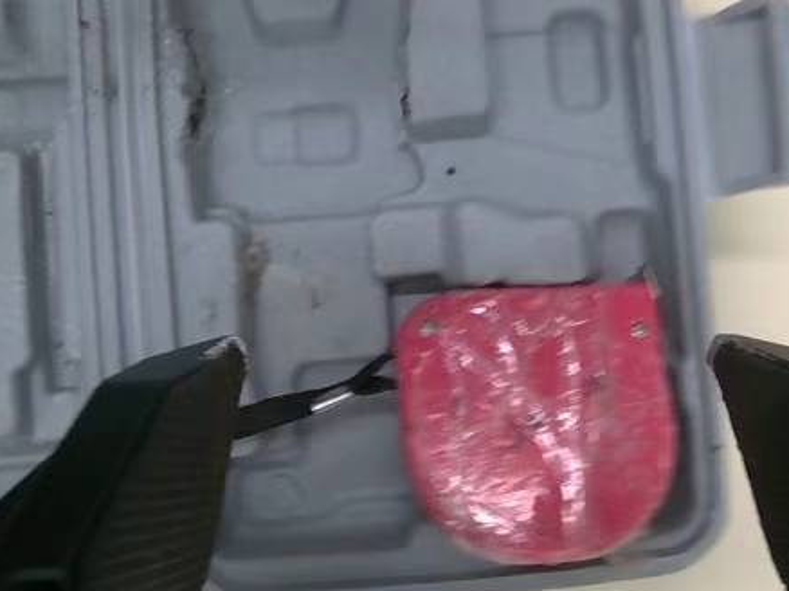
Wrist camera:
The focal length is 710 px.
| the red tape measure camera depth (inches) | 5.6 |
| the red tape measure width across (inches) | 2.2 |
